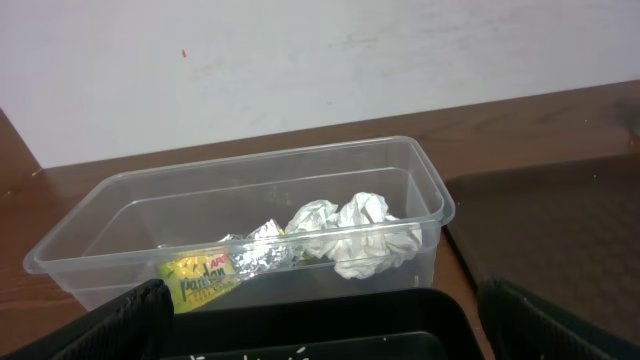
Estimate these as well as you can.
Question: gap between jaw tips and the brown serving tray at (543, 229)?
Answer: 316 millimetres.

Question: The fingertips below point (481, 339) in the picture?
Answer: No.

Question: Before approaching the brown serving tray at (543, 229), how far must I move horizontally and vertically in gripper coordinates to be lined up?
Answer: Right by 220 millimetres, down by 113 millimetres.

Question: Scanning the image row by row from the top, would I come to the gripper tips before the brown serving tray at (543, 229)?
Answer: No.

